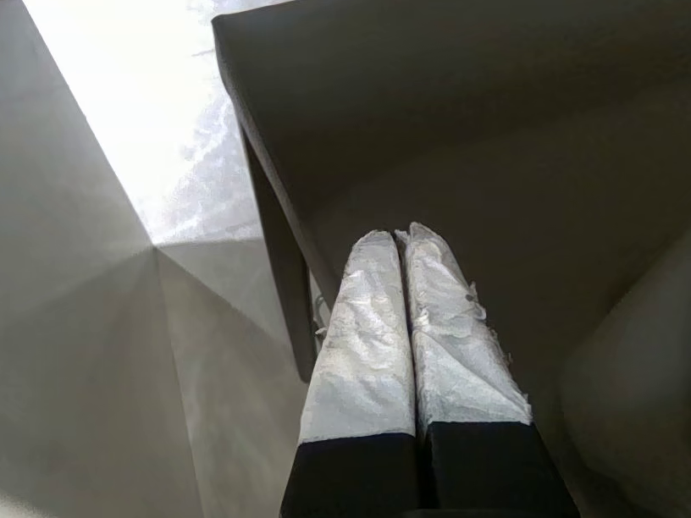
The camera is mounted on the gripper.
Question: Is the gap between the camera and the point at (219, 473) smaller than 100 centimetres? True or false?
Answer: true

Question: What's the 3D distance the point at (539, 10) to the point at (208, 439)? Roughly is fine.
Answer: 69 centimetres

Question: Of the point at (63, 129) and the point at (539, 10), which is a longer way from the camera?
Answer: the point at (63, 129)

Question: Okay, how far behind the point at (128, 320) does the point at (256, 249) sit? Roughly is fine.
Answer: 30 centimetres

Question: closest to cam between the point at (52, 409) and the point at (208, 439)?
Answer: the point at (52, 409)

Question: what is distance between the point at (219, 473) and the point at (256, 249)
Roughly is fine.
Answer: 41 centimetres

